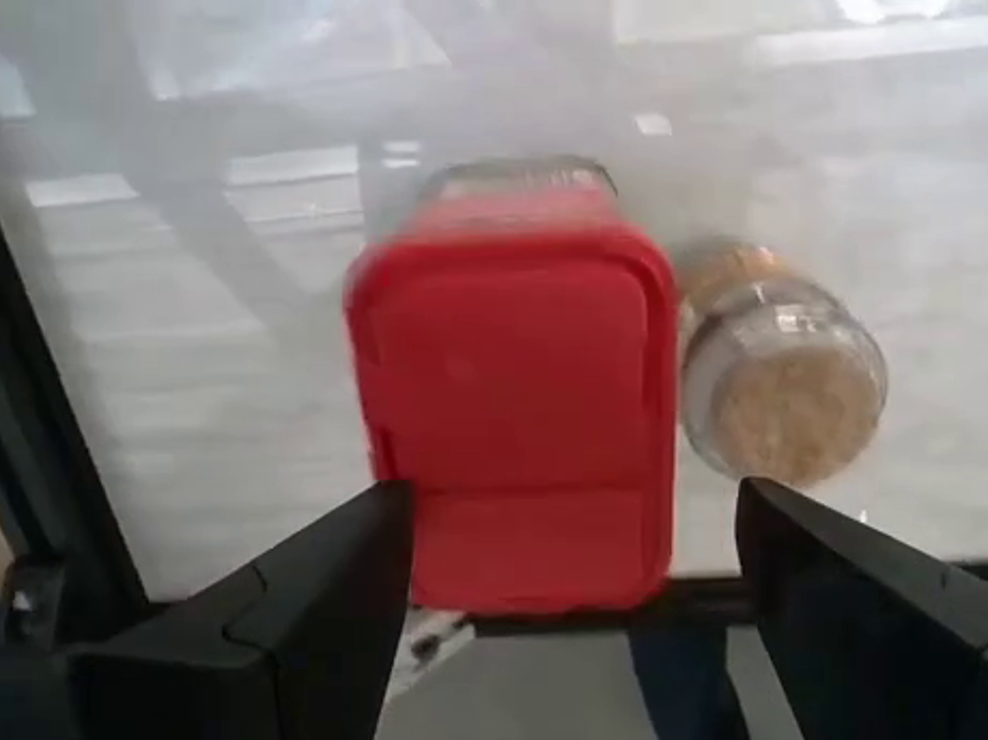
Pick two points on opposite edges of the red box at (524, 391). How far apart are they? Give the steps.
True size ≈ 4.5 cm
Endpoints: (358, 391), (676, 391)
Size in the image = 676 − 358 = 318 px
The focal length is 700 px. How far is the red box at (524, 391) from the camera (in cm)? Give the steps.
Depth = focal length × true size ÷ size in the image = 700 × 4.5 ÷ 318 = 9.9 cm
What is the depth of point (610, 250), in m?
0.09
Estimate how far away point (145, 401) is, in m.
0.20
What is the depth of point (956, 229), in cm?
16.8
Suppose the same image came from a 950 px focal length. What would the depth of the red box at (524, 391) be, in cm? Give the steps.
Depth = focal length × true size ÷ size in the image = 950 × 4.5 ÷ 318 = 13.4 cm
